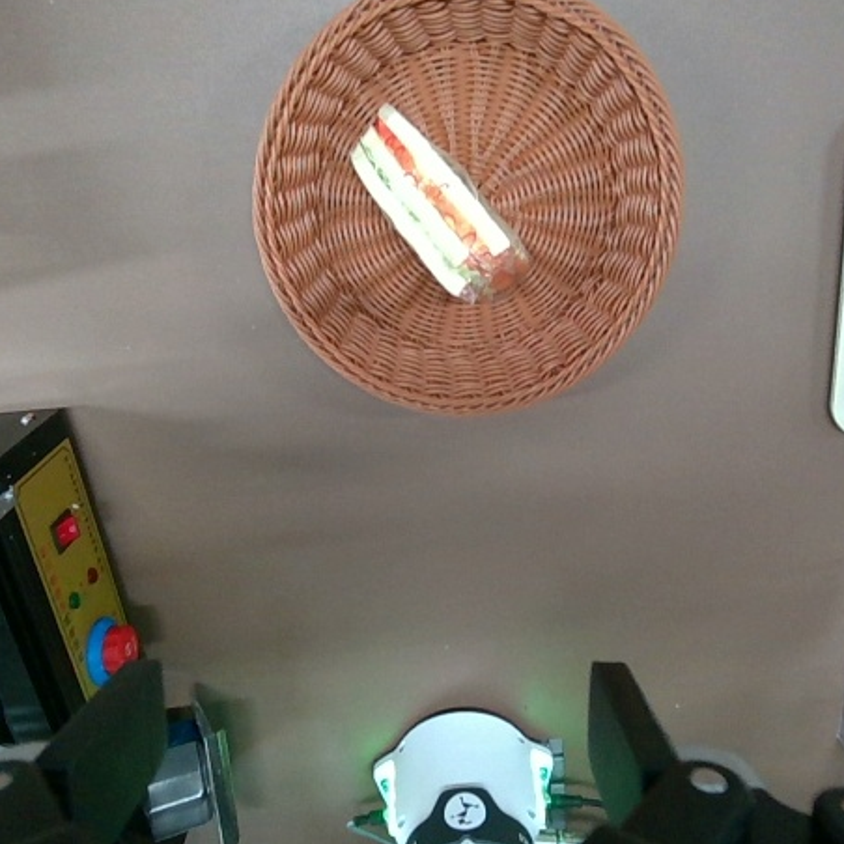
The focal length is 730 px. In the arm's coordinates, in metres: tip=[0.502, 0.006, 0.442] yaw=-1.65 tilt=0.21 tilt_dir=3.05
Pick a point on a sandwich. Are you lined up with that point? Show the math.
Sandwich: pixel (436, 196)
Where the gripper would land: (417, 303)
Error right in the image ≈ 0.015 m
Error up in the image ≈ 0.083 m
Image right, in the arm's axes = (cos(yaw), sin(yaw)) = (cos(-1.65), sin(-1.65)) = (-0.079, -0.997)
Image up, in the arm's axes = (-sin(yaw), cos(yaw)) = (0.997, -0.079)
Move = error right × image right + error up × image up = 0.015 × (-0.079, -0.997) + 0.083 × (0.997, -0.079) = (0.082, -0.022) m
Goal = tip + move = (0.502, 0.006) + (0.082, -0.022) = (0.584, -0.016) m
Length of the move = √(0.082² + (-0.022)²) = 0.085 m
Lined up (within 0.02 m)? 0.085 ≥ 0.02, so no
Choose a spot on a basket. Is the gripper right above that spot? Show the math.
Basket: pixel (581, 266)
Where the gripper would land: (417, 303)
Error right in the image ≈ 0.125 m
Error up in the image ≈ 0.029 m
Image right, in the arm's axes = (cos(yaw), sin(yaw)) = (cos(-1.65), sin(-1.65)) = (-0.079, -0.997)
Image up, in the arm's axes = (-sin(yaw), cos(yaw)) = (0.997, -0.079)
Move = error right × image right + error up × image up = 0.125 × (-0.079, -0.997) + 0.029 × (0.997, -0.079) = (0.019, -0.127) m
Goal = tip + move = (0.502, 0.006) + (0.019, -0.127) = (0.521, -0.121) m
Length of the move = √(0.019² + (-0.127)²) = 0.128 m
Lined up (within 0.02 m)? 0.128 ≥ 0.02, so no
